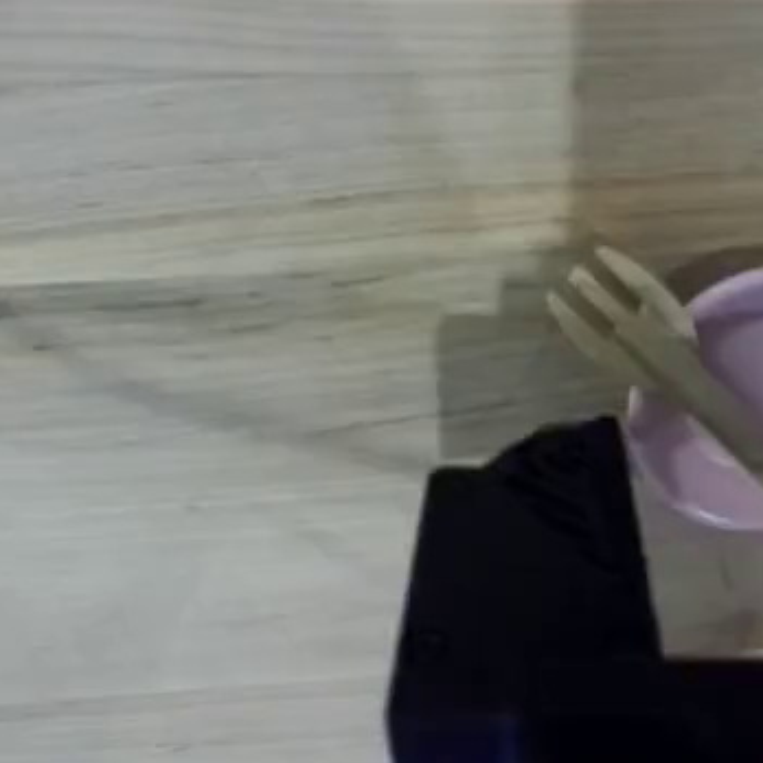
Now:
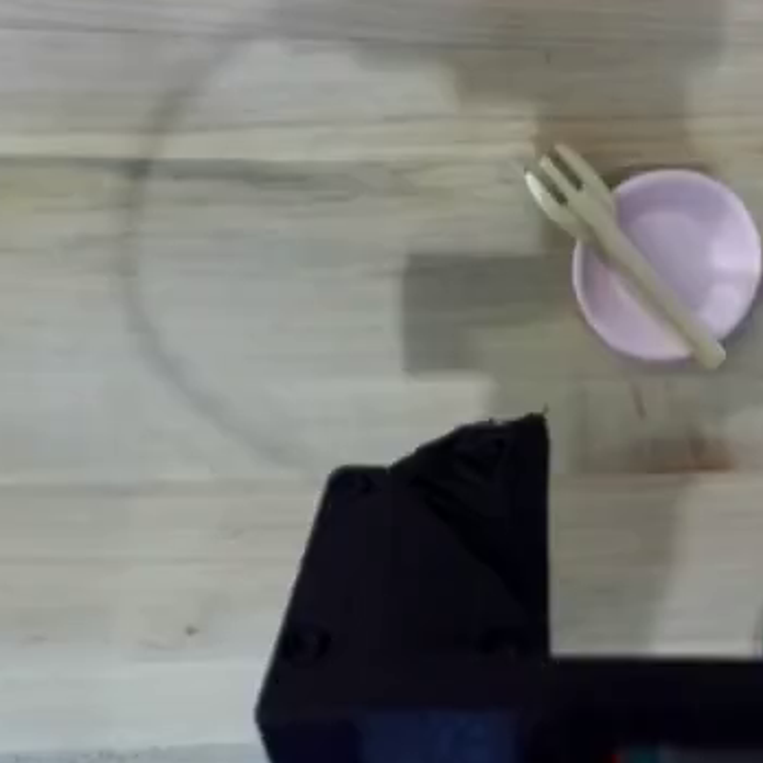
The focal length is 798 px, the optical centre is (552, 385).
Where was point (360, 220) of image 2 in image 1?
[292, 357]
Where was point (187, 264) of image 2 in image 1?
[37, 433]
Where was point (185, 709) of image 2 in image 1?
out of view
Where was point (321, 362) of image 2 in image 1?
[259, 547]
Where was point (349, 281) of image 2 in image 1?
[287, 441]
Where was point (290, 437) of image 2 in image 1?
[230, 639]
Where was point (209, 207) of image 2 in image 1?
[53, 353]
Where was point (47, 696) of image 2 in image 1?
out of view
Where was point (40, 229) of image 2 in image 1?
out of view
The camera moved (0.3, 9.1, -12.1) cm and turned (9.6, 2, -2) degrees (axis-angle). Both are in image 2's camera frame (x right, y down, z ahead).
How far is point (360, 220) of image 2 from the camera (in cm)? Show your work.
In image 1: (292, 357)
Lens distortion: small
With the camera's turn undone = (292, 357) rotated by (-9.6, -2, 2) degrees = (258, 482)
Parallax in y = 482 - 220 = 262 px
Pixels from centre = 482 - 385 = 97 px
Depth = (focal length * move down - pixels from centre * move ahead) / parallax = (798 * 9.1 - 97 * (-12.1)) / 262 = (7261.8 - (-1173.7)) / 262 = 8435.5 / 262 = 32.2 cm
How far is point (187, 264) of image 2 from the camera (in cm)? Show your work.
In image 1: (37, 433)
Lens distortion: small
With the camera's turn undone = (37, 433) rotated by (-9.6, -2, 2) degrees = (-20, 553)
Parallax in y = 553 - 264 = 289 px
Pixels from centre = 553 - 385 = 168 px
Depth = (focal length * move down - pixels from centre * move ahead) / parallax = (798 * 9.1 - 168 * (-12.1)) / 289 = (7261.8 - (-2032.8)) / 289 = 9294.6 / 289 = 32.2 cm
